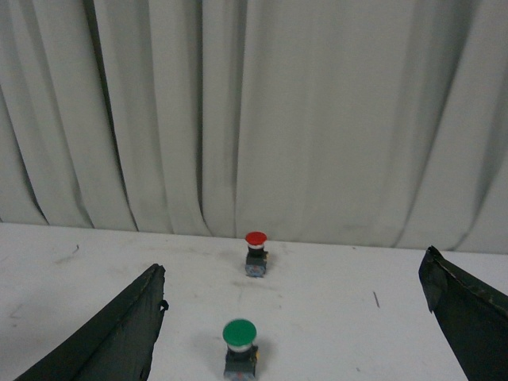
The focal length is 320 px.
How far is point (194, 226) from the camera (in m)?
0.691
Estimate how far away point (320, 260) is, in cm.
62.1
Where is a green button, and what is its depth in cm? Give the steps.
Location: (239, 333)
Edge pixels: (223, 332), (255, 332)
Apparent span = 255 − 223 = 32 px
True span ≈ 3.6 cm
Distance from the camera = focal length × true span / apparent span = 320 × 3.6 / 32 = 36.0 cm
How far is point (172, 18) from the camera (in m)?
0.494
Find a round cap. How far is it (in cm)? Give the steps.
Location: (255, 238)
Edge pixels: (245, 238), (267, 238)
Apparent span = 267 − 245 = 22 px
True span ≈ 3.7 cm
Distance from the camera = focal length × true span / apparent span = 320 × 3.7 / 22 = 53.8 cm
